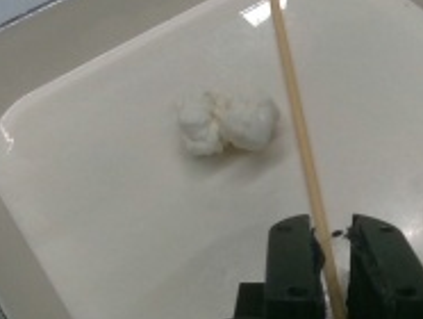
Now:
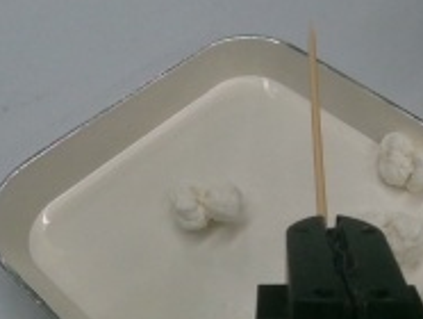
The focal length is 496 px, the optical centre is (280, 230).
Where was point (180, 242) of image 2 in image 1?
[183, 172]
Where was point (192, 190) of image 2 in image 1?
[206, 98]
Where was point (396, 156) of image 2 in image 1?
out of view
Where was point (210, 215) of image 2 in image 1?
[226, 136]
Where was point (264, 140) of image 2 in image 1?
[329, 44]
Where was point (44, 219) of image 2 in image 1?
[10, 119]
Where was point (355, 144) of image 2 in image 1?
out of view
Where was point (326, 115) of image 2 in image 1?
out of view
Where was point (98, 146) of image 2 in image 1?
[97, 27]
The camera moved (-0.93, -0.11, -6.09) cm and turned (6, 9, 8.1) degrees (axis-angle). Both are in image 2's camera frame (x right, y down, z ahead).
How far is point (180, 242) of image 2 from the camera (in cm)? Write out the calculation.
Match in image 1: (183, 172)
Lens distortion: small
With the camera's turn undone = (183, 172) rotated by (-6, -9, -8.1) degrees = (96, 243)
Shift in x = 96 - 180 = -84 px
Pixels from centre = 96 - 280 = -184 px
Depth = (focal length * move right - pixels from centre * move ahead) / shift = (496 * (-0.93) - (-184) * (-6.09)) / (-84) = (-461.28 - 1120.56) / (-84) = -1581.84 / (-84) = 18.8 cm
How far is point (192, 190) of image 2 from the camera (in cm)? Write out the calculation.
Match in image 1: (206, 98)
Lens distortion: small
With the camera's turn undone = (206, 98) rotated by (-6, -9, -8.1) degrees = (112, 166)
Shift in x = 112 - 192 = -80 px
Pixels from centre = 112 - 280 = -168 px
Depth = (focal length * move right - pixels from centre * move ahead) / shift = (496 * (-0.93) - (-168) * (-6.09)) / (-80) = (-461.28 - 1023.12) / (-80) = -1484.4 / (-80) = 18.6 cm
